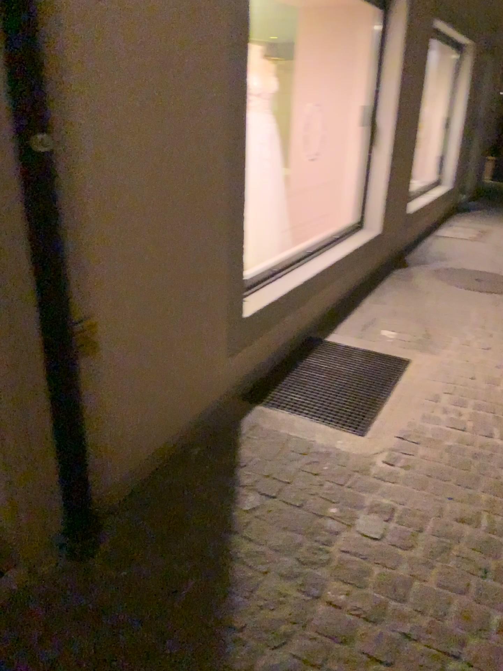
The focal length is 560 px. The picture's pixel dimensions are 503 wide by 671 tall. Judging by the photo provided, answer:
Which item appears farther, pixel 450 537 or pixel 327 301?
pixel 327 301

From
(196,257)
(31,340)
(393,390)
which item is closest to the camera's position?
(31,340)

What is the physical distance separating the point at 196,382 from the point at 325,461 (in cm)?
66

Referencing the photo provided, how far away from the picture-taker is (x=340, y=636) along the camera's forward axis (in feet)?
5.02

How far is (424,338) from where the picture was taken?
3.52 m

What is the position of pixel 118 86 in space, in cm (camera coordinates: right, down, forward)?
(-40, -73, 167)

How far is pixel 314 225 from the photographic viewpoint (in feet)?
13.7

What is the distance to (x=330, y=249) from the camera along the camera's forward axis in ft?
13.5

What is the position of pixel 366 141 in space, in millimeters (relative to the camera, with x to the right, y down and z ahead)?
(938, -1503, 4473)

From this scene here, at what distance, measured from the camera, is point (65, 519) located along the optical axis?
170 centimetres

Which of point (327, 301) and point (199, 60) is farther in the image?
point (327, 301)

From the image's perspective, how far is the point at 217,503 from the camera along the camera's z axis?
79.5 inches

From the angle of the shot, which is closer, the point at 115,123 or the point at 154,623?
the point at 154,623

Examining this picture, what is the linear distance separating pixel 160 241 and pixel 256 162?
270cm

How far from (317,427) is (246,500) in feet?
2.00

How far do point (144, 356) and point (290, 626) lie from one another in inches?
40.6

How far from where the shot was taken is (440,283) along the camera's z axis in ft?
15.1

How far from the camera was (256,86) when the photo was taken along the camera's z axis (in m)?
4.20

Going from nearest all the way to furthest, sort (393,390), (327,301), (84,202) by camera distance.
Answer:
1. (84,202)
2. (393,390)
3. (327,301)

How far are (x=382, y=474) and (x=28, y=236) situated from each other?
1.58 meters

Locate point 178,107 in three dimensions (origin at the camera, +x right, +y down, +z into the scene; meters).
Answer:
(-0.26, -0.78, 1.97)

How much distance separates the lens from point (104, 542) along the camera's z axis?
5.98 feet

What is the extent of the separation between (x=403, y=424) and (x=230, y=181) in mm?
1349
